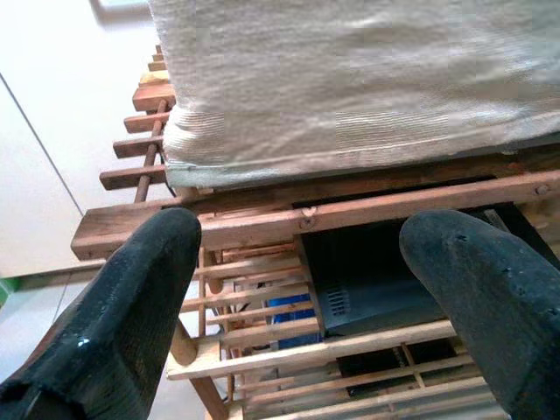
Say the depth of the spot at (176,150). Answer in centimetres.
Approximately 21.6 cm.
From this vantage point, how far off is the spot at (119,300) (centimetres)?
Maybe 6.0 cm.
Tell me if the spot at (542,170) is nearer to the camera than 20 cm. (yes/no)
No.
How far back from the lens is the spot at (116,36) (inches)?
22.6 in.
